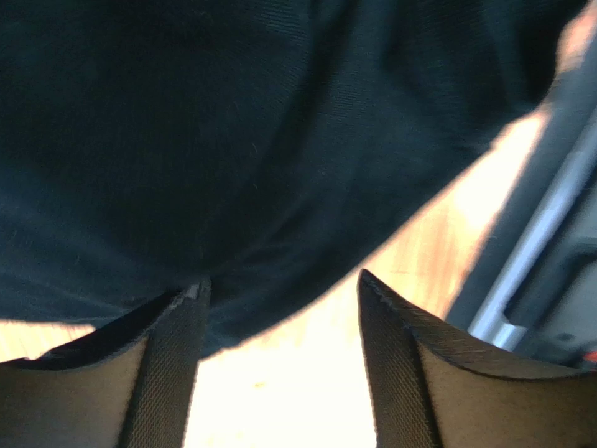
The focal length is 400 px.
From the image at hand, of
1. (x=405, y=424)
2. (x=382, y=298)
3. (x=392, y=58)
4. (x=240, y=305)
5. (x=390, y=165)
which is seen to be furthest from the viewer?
(x=240, y=305)

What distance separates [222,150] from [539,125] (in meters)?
0.120

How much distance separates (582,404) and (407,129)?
0.396 ft

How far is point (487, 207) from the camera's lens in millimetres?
174

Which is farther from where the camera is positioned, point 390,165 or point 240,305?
point 240,305

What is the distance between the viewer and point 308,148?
0.146 m

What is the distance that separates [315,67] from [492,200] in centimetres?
9.5

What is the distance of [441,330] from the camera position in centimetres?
9.3

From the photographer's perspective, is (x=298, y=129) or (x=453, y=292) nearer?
(x=298, y=129)

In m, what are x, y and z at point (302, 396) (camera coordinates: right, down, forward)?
(0.002, 0.100, 0.233)

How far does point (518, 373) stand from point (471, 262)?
14.0 centimetres

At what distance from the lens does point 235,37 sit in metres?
0.123

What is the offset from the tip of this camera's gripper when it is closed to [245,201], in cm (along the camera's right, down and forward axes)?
(-1.4, -2.9, 0.4)

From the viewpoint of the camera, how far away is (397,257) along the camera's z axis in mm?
183

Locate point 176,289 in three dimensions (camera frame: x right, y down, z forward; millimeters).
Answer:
(-36, 19, 119)

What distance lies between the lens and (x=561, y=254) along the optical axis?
19.1 cm

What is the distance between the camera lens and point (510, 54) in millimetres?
136

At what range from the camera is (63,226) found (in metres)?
0.144

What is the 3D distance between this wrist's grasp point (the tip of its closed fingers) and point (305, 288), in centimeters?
3.6

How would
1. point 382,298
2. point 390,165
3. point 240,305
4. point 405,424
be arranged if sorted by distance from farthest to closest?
1. point 240,305
2. point 390,165
3. point 382,298
4. point 405,424

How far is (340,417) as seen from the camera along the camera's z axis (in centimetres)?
25.2

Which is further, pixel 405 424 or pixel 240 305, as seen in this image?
pixel 240 305

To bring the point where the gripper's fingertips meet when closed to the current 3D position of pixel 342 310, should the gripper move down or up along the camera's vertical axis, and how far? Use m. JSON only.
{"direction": "down", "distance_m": 0.022}

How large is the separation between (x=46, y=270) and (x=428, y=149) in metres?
0.153

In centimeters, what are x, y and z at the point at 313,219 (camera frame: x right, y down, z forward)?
(0.6, -0.2, 16.4)

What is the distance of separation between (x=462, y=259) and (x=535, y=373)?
13.7cm

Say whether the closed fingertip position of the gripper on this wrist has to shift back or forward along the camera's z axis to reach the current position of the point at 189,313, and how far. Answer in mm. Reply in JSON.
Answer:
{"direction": "back", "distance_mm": 35}
